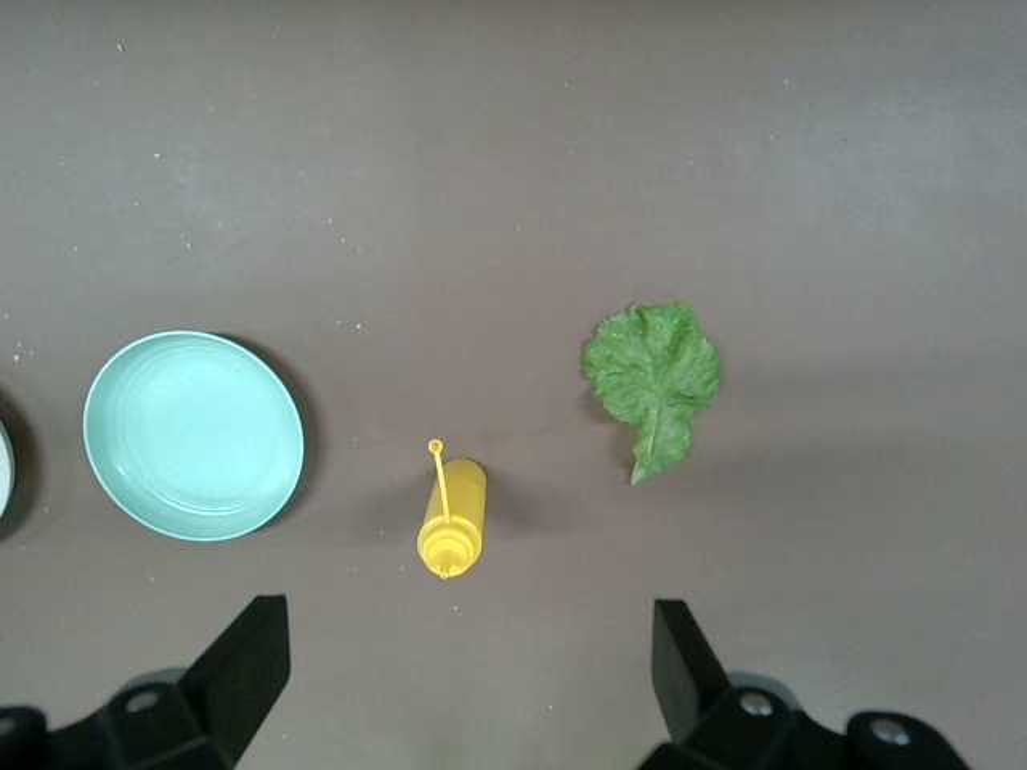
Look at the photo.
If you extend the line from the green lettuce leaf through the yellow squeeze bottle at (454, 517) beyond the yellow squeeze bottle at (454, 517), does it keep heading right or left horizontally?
Left

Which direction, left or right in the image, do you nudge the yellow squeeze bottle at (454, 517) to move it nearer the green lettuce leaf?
Right

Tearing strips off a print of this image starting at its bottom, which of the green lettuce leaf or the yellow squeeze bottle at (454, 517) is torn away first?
The yellow squeeze bottle

